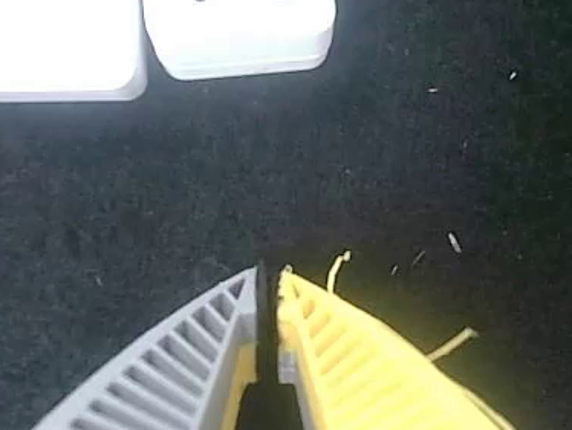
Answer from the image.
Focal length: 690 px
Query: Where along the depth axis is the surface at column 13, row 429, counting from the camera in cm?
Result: 13.2 centimetres.
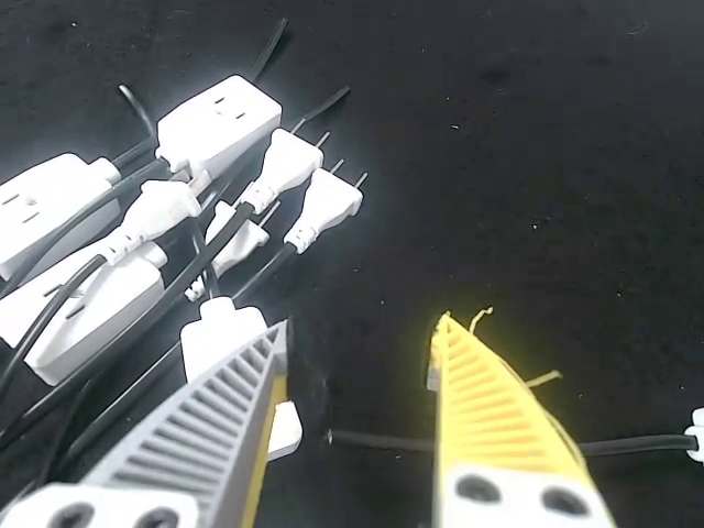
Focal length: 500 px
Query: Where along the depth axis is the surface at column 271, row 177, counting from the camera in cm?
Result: 20.5 centimetres.
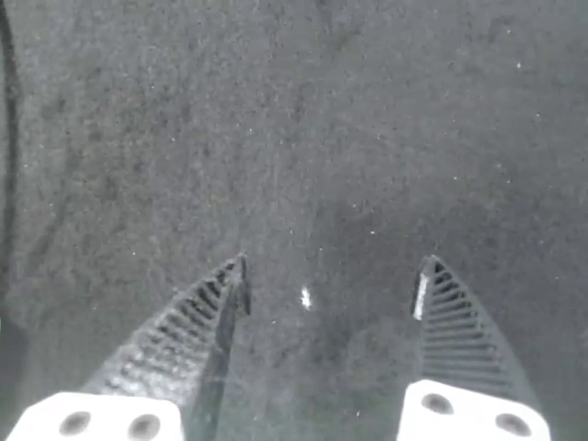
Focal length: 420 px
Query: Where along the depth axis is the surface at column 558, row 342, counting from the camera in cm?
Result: 14.5 centimetres.
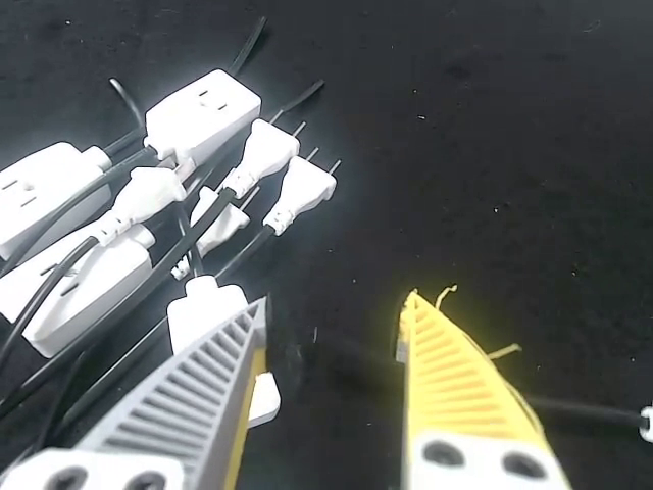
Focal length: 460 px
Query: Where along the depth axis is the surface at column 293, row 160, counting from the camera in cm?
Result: 21.7 centimetres.
